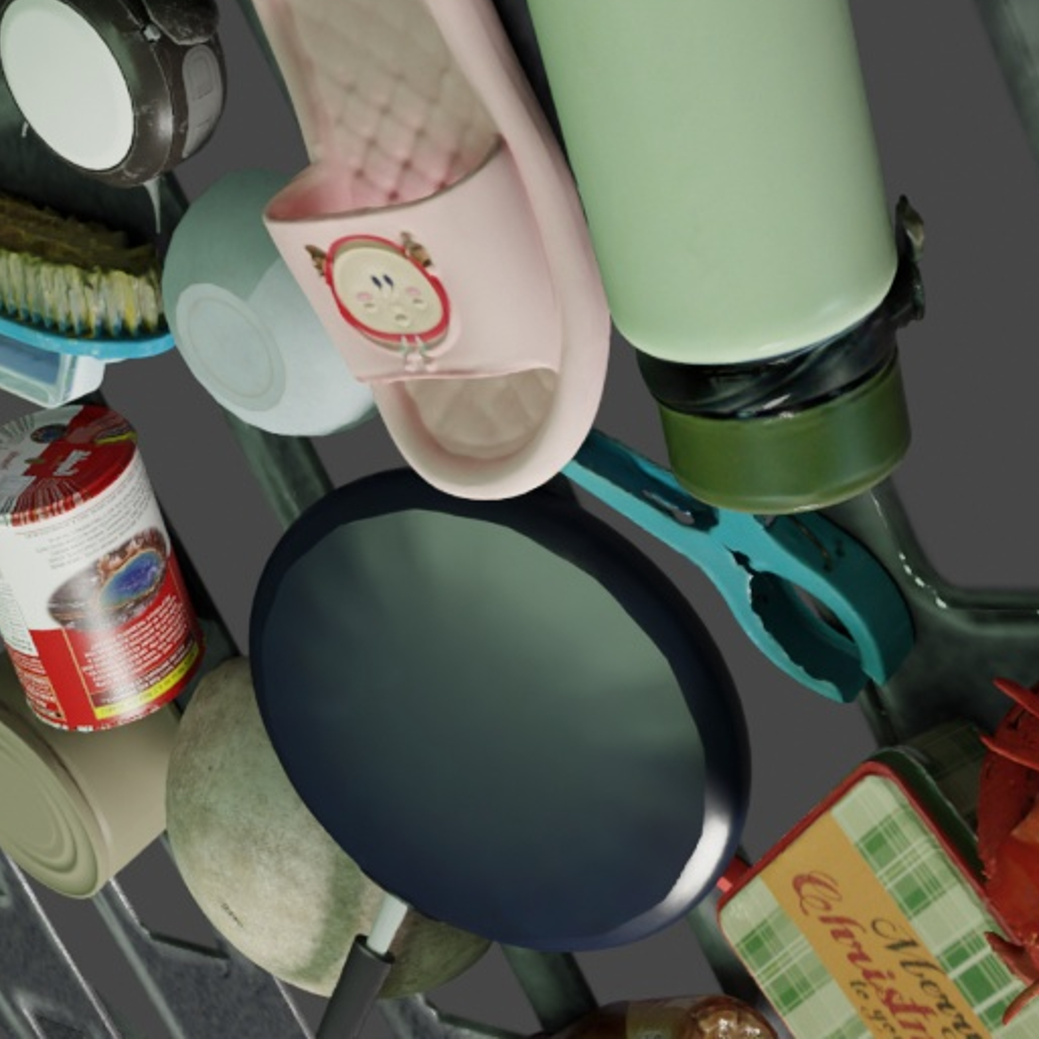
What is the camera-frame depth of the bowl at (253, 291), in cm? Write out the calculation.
Edge pixels: (220, 179), (332, 435)
Actual size across the line of sight ~ 10.2 cm
Size in pixels = sqrt((332 - 220)**2 + (435 - 179)**2) = 279 px
Focal length ~ 1860 px
Depth = focal length * actual size / size in pixels = 1860 * 10.2 / 279 = 68.0 cm
